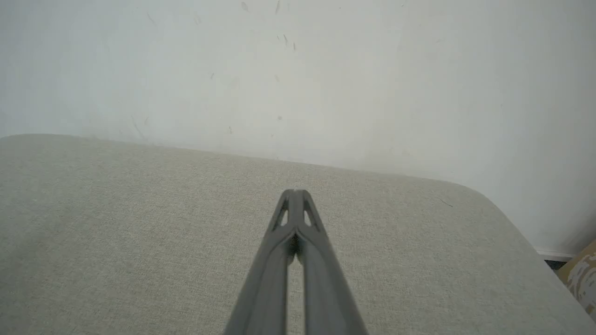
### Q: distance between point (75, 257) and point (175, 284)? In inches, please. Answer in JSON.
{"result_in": 4.8}

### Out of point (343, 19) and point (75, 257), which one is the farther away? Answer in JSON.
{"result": "point (343, 19)"}

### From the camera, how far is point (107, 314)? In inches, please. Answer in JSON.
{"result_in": 7.8}

